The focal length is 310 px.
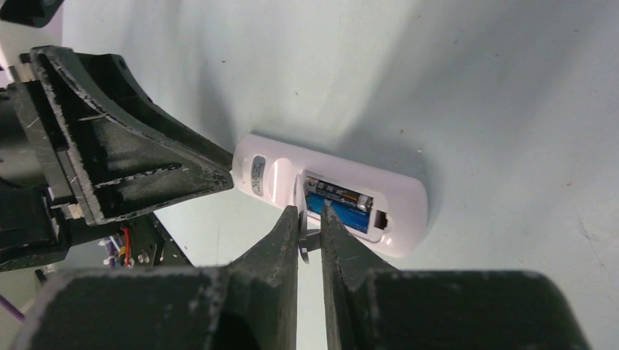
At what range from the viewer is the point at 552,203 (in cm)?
13.4

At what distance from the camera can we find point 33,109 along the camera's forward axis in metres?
0.166

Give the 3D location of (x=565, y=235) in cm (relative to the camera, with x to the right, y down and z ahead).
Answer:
(10.8, 2.5, 13.3)

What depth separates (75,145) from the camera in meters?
0.171

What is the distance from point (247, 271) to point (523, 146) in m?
0.131

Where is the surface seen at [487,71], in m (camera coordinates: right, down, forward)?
(0.079, -0.047, 0.141)

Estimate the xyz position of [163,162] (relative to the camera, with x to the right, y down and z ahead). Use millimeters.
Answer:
(-93, -8, 196)

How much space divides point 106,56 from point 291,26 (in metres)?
0.134

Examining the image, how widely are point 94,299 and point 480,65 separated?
16.1 centimetres

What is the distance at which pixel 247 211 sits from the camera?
259 mm

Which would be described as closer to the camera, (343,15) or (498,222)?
(498,222)

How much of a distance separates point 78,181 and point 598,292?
0.259 metres

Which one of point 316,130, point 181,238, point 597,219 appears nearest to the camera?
point 597,219

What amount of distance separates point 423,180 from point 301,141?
85 millimetres

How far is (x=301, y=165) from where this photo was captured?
19.2cm

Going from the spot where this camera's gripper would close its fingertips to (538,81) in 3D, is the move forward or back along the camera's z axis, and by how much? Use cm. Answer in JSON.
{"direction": "back", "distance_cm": 1.9}

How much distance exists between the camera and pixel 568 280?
13.4 centimetres

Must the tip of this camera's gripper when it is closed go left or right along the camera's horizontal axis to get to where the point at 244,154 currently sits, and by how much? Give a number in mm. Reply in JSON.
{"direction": "left", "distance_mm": 47}

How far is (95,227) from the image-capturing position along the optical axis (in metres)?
0.361

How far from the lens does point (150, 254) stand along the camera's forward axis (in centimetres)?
36.4

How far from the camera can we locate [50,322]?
0.031 m

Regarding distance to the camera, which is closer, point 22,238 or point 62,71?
point 62,71

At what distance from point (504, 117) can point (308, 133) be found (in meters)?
0.112

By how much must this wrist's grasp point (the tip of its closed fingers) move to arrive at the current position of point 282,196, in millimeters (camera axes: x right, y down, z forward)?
(-19, -4, 52)

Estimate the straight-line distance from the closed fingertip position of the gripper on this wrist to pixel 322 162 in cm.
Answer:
4.5

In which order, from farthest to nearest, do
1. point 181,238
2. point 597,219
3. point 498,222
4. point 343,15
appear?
point 181,238 → point 343,15 → point 498,222 → point 597,219

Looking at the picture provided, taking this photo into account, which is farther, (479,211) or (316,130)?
(316,130)
